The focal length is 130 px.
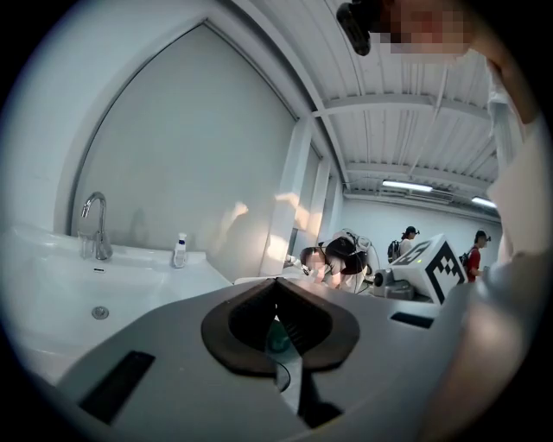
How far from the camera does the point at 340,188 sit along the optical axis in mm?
3215

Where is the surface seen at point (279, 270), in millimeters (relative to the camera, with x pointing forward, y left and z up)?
(1358, -44, -568)

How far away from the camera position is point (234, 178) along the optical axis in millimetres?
947

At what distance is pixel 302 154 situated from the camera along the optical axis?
4.673ft

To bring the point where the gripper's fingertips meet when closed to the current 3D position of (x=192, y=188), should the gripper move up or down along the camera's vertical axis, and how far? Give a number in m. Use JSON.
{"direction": "up", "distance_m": 0.236}

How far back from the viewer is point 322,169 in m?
2.26

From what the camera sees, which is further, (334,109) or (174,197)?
(334,109)

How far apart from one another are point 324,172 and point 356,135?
34.56 inches

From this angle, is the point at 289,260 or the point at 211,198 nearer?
the point at 211,198

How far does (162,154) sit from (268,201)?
3.150 ft

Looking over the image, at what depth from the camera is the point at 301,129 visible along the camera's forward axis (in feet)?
4.74

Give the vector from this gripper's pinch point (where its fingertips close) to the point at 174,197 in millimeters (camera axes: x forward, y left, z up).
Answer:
(515, 581, 174)

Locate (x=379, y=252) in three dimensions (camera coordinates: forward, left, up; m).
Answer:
(3.038, -2.933, -0.960)

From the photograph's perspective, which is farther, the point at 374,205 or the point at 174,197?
the point at 374,205

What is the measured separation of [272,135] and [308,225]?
59.63 inches

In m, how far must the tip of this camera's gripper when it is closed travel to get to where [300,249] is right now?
2.17

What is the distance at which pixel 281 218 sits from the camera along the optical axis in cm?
136.3

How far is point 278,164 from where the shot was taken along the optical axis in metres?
1.36

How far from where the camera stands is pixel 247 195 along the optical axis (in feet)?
3.54

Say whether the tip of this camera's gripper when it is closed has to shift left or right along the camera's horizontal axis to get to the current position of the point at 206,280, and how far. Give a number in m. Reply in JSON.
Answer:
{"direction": "left", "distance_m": 0.295}

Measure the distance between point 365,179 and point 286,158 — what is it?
9.577 ft

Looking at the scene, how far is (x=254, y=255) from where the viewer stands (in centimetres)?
125.7

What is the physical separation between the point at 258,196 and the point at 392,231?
154.52 inches

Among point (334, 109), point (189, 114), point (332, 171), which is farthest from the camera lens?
point (332, 171)

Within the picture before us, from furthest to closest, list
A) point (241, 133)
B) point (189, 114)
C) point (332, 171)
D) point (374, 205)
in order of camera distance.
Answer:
1. point (374, 205)
2. point (332, 171)
3. point (241, 133)
4. point (189, 114)

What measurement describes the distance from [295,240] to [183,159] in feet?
6.40

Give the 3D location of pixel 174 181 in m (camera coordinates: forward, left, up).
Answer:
(0.614, 0.565, 0.208)
